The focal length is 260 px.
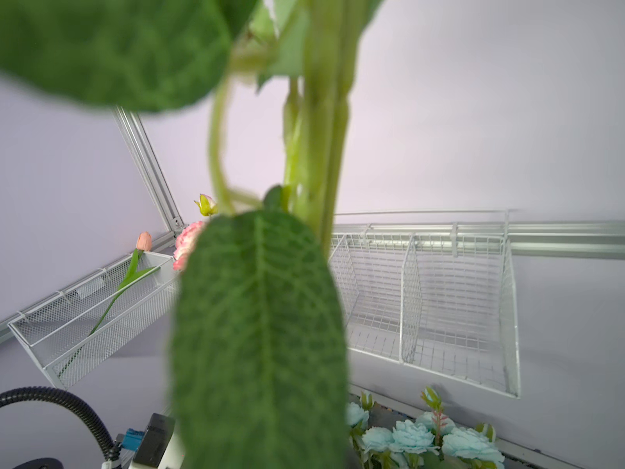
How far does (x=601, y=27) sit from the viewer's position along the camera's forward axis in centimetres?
26.8

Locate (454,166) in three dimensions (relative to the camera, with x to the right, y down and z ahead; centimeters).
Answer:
(19.1, -8.7, 37.1)

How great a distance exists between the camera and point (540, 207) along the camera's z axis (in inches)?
13.60

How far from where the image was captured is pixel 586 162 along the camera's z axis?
31.1cm

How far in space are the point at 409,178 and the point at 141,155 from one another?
2.196 feet

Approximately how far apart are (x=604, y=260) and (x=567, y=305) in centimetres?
6.5

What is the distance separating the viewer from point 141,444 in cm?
24.9

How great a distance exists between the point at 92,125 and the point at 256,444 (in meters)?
0.809

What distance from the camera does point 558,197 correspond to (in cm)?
33.4

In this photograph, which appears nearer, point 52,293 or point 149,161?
point 52,293

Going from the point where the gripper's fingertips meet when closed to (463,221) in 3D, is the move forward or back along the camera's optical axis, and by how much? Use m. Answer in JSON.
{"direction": "forward", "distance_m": 0.296}

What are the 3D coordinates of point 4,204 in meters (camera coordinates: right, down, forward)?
(-0.602, -0.054, 0.466)

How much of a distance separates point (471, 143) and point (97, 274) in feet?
2.484

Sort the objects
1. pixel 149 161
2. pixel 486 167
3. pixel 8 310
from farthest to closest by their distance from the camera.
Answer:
pixel 149 161
pixel 8 310
pixel 486 167

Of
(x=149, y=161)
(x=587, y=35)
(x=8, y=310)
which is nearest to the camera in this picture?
(x=587, y=35)

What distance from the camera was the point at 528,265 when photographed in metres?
0.360

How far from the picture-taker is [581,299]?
0.342 m

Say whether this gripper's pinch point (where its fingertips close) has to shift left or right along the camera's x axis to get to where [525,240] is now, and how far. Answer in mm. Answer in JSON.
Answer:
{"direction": "right", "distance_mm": 277}

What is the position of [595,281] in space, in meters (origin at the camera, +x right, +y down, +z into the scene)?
(0.325, 0.050, 0.329)

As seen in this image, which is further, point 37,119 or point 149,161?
point 149,161

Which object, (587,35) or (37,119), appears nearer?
(587,35)

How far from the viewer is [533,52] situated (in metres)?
0.294

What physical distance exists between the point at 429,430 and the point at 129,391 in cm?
66.6

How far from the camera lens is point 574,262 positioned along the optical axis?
0.336 metres

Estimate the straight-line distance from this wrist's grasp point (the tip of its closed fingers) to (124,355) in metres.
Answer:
0.708

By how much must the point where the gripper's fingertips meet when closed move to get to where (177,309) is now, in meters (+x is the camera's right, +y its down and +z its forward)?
(-0.022, -0.034, -0.043)

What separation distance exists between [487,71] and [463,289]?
28.5 cm
